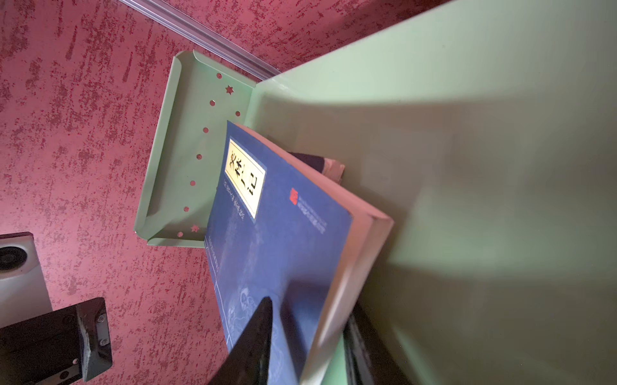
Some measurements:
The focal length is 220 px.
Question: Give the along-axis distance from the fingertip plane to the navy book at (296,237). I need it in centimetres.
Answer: 1.4

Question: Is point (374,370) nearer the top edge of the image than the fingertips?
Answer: no

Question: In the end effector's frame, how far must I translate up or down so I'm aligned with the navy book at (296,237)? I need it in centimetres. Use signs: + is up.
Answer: 2.6

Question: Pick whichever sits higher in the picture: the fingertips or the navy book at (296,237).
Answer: the navy book at (296,237)

